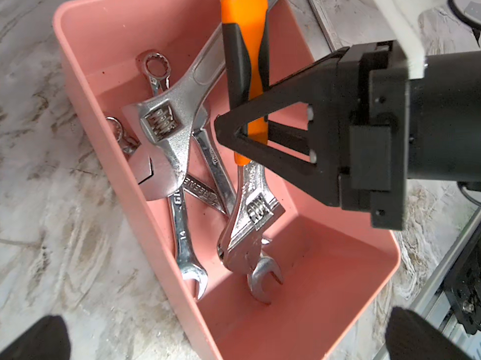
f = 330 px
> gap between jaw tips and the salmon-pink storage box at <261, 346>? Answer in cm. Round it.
16 centimeters
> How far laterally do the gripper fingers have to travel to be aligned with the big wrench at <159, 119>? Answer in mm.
47 millimeters left
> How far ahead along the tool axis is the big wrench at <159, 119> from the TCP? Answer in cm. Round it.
15 centimeters
